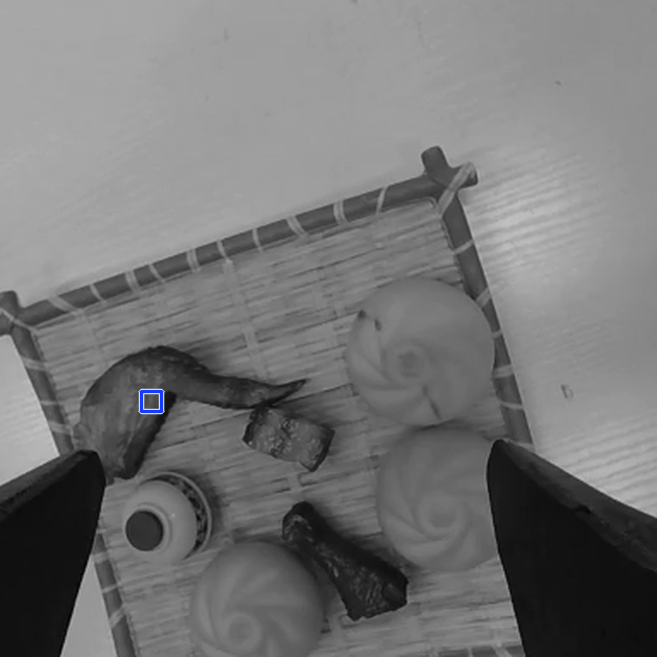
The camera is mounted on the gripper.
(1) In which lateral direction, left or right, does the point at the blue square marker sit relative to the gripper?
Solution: left
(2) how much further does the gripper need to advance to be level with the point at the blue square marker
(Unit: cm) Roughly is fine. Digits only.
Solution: 10
